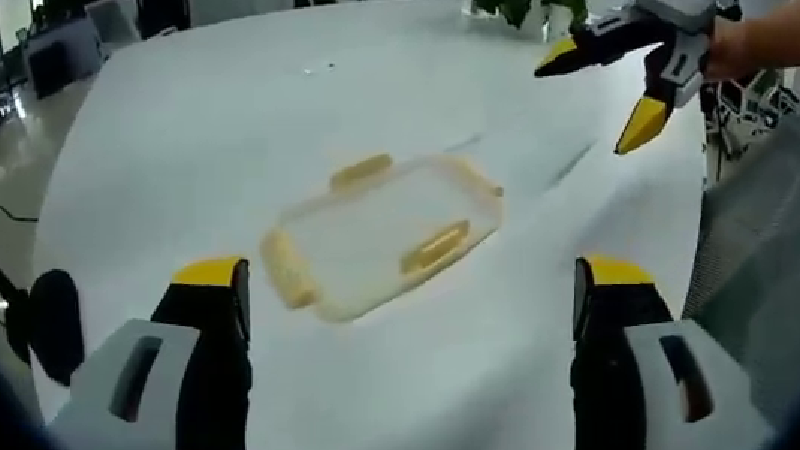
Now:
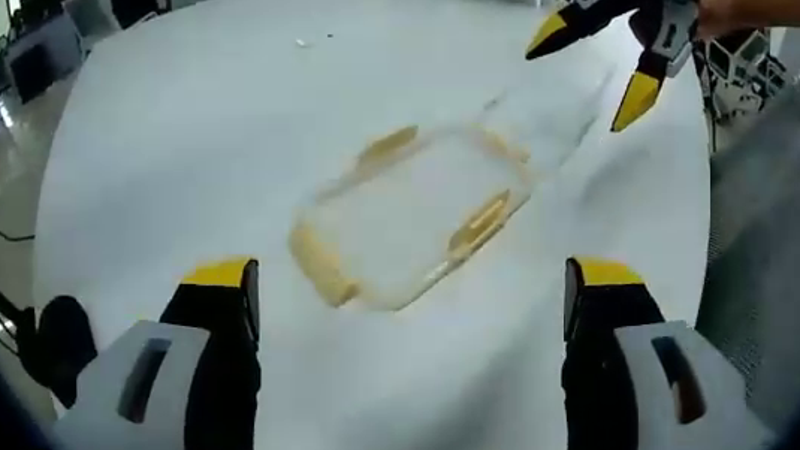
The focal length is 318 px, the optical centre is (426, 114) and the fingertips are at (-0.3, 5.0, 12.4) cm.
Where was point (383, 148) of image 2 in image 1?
[353, 176]
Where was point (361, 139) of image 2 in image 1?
[340, 165]
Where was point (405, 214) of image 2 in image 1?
[369, 236]
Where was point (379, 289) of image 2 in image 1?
[333, 300]
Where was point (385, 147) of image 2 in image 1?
[354, 174]
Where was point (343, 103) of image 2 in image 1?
[332, 130]
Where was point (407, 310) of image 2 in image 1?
[357, 322]
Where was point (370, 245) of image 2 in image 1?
[332, 260]
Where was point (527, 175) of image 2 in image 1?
[500, 207]
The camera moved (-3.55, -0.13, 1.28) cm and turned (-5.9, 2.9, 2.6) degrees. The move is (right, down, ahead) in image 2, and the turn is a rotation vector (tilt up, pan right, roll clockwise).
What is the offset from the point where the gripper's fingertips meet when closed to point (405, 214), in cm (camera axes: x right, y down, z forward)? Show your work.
In image 1: (369, 236)
Lens distortion: small
Without the rotation = (369, 236) rotated by (5.9, -2.9, -2.6) degrees = (359, 203)
Parallax in x = 359 - 405 = -46 px
Pixels from centre = 359 - 426 = -67 px
Depth = (focal length × move right - pixels from centre × move ahead) / parallax = (318 × (-3.55) - (-67) × 1.28) / (-46) = (-1128.9 - (-85.76)) / (-46) = -1043.14 / (-46) = 22.7 cm
Right of the camera ≈ -1.5 cm
Down from the camera ≈ 7.4 cm
From the fingertips = (right, down, depth) - fingertips = (-1.5, 7.4, 22.7) - (-0.3, 5.0, 12.4) = (-1.2, 2.4, 10.3) cm
Between the fingers? no
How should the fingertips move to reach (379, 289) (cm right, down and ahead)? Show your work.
In image 1: (333, 300)
Lens distortion: too large to triangulate
Estimated depth ≈ 17.1 cm
Right of the camera ≈ -2.9 cm
Down from the camera ≈ 10.6 cm
From the fingertips = (right, down, depth) - fingertips = (-2.9, 10.6, 17.1) - (-0.3, 5.0, 12.4) = (-2.6, 5.6, 4.7) cm
Between the fingers? no
